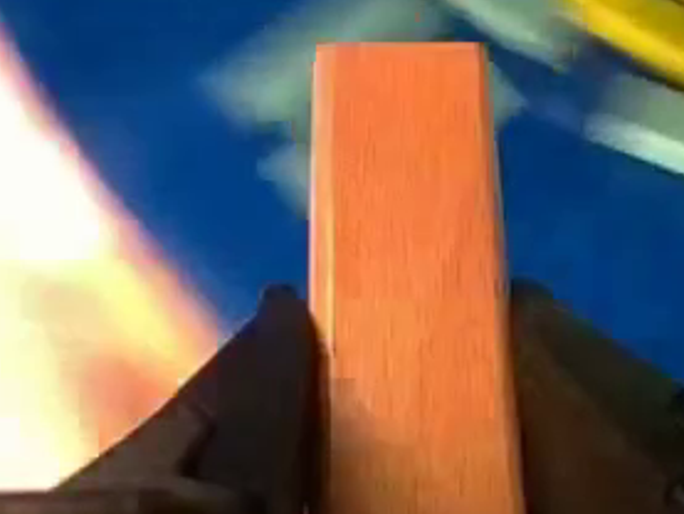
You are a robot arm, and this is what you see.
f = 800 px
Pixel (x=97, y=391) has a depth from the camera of 27.5 cm.
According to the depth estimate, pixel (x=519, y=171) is 26.9 cm from the camera.
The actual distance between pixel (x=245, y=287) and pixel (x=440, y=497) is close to 18.3 cm.
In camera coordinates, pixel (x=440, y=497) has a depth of 8.6 cm.
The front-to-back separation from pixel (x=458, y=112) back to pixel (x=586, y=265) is 15.3 cm.
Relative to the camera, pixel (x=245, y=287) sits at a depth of 26.4 cm.
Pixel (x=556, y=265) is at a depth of 25.4 cm.
